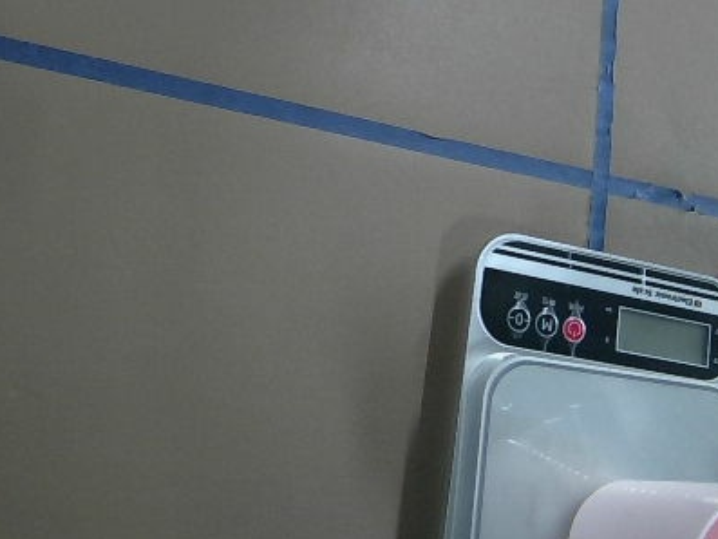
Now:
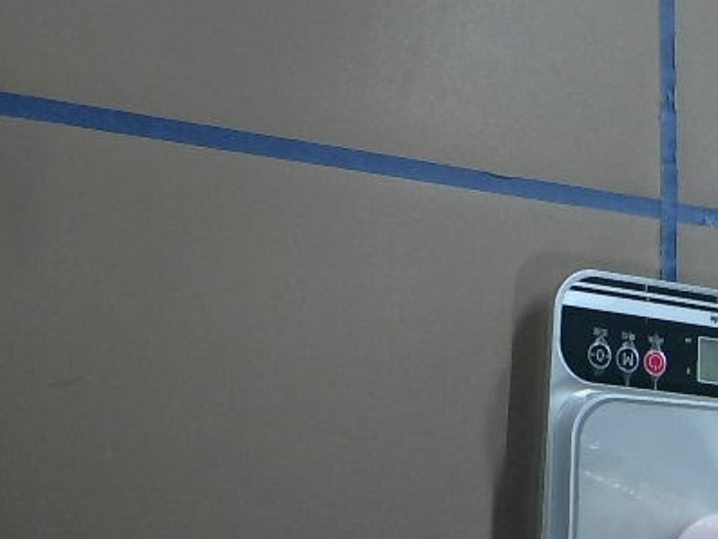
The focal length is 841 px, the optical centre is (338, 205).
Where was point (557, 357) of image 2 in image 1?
[476, 318]
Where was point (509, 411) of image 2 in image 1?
[425, 371]
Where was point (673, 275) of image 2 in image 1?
[600, 246]
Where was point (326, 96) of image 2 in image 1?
[258, 45]
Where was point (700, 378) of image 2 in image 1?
[618, 348]
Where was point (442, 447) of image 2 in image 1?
[355, 403]
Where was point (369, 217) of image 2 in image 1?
[295, 170]
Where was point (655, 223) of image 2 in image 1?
[585, 193]
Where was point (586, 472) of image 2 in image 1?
[496, 433]
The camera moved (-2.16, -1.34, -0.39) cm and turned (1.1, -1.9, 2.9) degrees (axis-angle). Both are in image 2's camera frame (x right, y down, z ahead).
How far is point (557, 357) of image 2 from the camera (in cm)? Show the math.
Match in image 1: (476, 318)
Lens distortion: small
Without the rotation = (476, 318) rotated by (-1.1, 1.9, -2.9) degrees = (511, 327)
Shift in x = 511 - 557 = -46 px
Pixels from centre = 511 - 338 = 173 px
Depth = (focal length · move right - pixels from centre · move ahead) / shift = (841 · (-2.16) - 173 · (-0.39)) / (-46) = (-1816.56 - (-67.47)) / (-46) = -1749.09 / (-46) = 38.0 cm
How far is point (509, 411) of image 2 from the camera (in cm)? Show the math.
Match in image 1: (425, 371)
Lens distortion: small
Without the rotation = (425, 371) rotated by (-1.1, 1.9, -2.9) degrees = (462, 383)
Shift in x = 462 - 509 = -47 px
Pixels from centre = 462 - 338 = 124 px
Depth = (focal length · move right - pixels from centre · move ahead) / shift = (841 · (-2.16) - 124 · (-0.39)) / (-47) = (-1816.56 - (-48.36)) / (-47) = -1768.2 / (-47) = 37.6 cm
